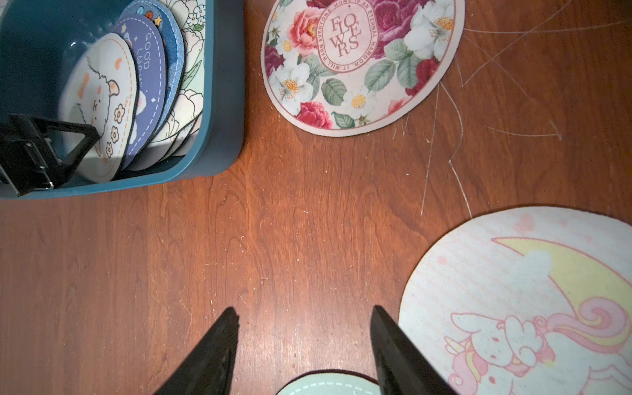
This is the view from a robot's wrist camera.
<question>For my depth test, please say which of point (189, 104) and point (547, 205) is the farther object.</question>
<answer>point (189, 104)</answer>
